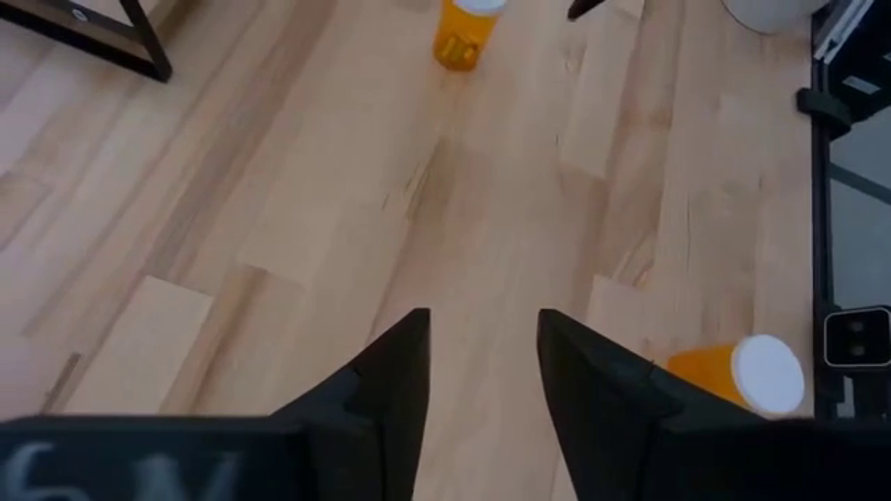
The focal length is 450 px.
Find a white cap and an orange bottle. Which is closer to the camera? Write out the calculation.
White cap: pixel (769, 376), depth ≈ 26.3 cm
Orange bottle: pixel (453, 36), depth ≈ 32.9 cm
Depths: 26.3 < 32.9
Answer: white cap
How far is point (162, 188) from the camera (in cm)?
27.8
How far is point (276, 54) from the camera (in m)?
0.324
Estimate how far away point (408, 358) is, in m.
0.077
